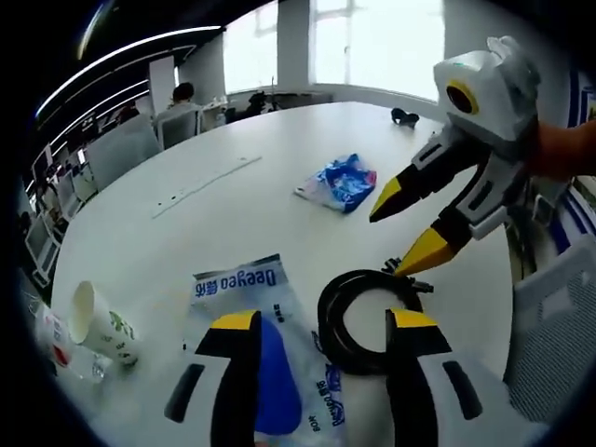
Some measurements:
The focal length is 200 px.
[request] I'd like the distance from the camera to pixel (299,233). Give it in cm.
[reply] 25.3 cm.
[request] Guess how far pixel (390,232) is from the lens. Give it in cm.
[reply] 25.5 cm.
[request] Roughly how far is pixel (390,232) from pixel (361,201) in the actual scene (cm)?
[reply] 7.5 cm.
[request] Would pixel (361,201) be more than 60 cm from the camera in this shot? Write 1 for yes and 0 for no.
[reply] 0
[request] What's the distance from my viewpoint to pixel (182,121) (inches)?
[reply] 46.1 in.
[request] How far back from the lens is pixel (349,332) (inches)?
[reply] 6.2 in.
